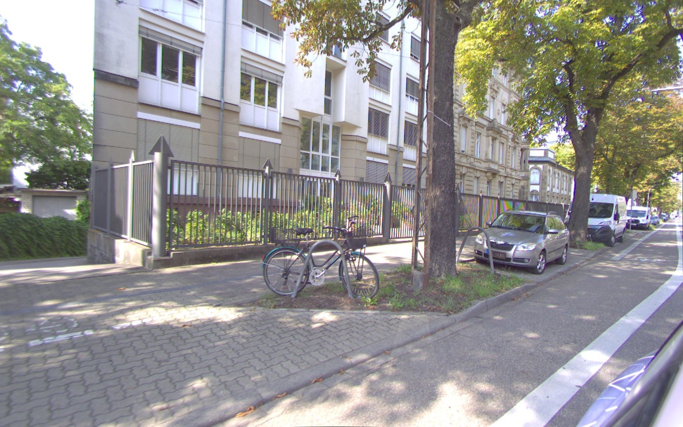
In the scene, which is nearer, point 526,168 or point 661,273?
point 661,273

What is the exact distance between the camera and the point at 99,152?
1100cm

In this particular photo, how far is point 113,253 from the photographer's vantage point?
8.59m

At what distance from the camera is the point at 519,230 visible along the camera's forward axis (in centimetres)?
905

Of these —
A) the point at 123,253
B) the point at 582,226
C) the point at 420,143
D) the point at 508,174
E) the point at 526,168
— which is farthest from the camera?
the point at 526,168

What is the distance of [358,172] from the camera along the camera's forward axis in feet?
65.1

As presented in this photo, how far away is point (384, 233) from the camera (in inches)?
477

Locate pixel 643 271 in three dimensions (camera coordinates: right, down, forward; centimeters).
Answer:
(779, 153, 898)

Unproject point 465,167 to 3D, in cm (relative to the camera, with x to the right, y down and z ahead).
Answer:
(1056, -337, 2909)

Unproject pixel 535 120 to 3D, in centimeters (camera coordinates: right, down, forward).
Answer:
(959, -414, 1708)

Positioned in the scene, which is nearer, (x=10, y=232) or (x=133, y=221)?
(x=133, y=221)

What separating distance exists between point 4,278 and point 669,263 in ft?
52.1

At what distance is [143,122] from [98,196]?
2.94 metres

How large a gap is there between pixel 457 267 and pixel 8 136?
26.6 meters

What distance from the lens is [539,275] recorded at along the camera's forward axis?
8289 mm

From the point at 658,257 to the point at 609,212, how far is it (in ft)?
16.1

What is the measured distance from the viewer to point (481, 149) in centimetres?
3219

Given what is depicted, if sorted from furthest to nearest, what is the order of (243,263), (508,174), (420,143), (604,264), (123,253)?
1. (508,174)
2. (604,264)
3. (123,253)
4. (243,263)
5. (420,143)

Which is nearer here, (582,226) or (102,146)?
(102,146)

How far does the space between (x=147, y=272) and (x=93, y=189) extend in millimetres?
6179

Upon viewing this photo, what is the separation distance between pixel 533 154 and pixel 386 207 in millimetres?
44756

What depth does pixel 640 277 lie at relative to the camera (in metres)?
8.31

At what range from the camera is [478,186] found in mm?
32145
